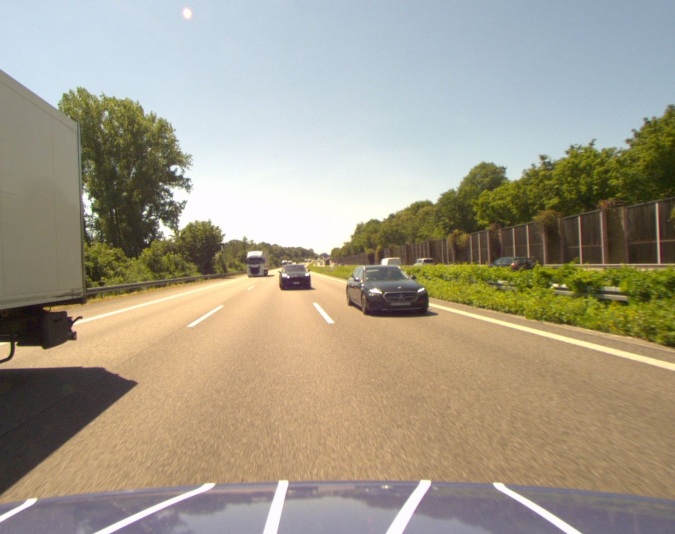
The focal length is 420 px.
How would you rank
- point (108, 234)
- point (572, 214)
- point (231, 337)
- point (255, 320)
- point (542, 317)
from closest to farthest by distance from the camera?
point (231, 337), point (542, 317), point (255, 320), point (572, 214), point (108, 234)

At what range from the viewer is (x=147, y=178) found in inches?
2919

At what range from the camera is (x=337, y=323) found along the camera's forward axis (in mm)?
11767

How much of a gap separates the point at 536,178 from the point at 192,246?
4592 centimetres

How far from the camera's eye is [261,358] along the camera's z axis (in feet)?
24.4

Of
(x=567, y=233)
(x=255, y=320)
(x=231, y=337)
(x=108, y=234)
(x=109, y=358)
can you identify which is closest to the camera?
(x=109, y=358)

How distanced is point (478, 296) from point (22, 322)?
13.7 meters

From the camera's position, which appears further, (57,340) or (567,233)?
(567,233)

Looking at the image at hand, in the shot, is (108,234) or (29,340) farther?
(108,234)

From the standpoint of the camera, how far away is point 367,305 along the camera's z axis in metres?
16.4

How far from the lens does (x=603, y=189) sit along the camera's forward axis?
41683 mm

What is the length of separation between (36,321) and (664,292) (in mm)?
11536

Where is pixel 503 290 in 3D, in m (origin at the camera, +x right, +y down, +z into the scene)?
(5.55, 0.83, 15.35)

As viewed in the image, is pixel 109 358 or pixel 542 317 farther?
pixel 542 317

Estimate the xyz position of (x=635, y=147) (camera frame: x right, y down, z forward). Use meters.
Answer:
(23.70, -9.67, 37.89)

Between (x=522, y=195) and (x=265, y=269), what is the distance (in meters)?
35.9

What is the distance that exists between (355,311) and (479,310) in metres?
3.98

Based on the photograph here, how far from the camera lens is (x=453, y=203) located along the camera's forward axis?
237 feet

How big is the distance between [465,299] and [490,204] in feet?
162

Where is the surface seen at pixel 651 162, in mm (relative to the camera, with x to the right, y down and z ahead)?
(21959, -7458, 33444)

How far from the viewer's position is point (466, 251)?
70.1 meters

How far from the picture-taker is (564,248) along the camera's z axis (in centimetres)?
4674

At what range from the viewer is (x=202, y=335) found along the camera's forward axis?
10.1m
